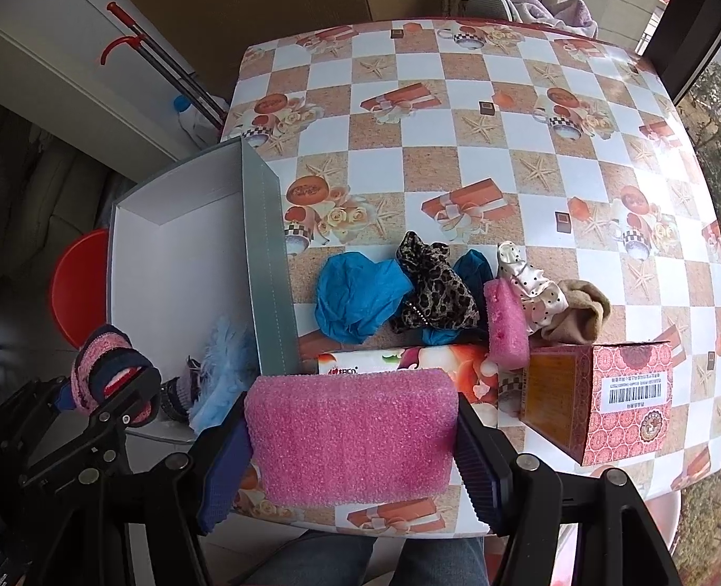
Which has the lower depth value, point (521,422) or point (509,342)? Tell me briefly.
Point (509,342) is in front.
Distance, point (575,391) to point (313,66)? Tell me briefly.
I get 52.7 centimeters.
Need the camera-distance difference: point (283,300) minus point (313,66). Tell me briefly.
Estimated -8.8 centimeters.
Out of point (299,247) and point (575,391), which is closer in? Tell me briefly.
Point (575,391) is nearer.
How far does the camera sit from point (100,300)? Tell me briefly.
Approximately 59.0 centimeters.
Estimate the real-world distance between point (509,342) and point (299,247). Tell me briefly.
It comes to 24.6 centimeters.
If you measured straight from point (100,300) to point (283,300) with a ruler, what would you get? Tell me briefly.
59.9 centimeters
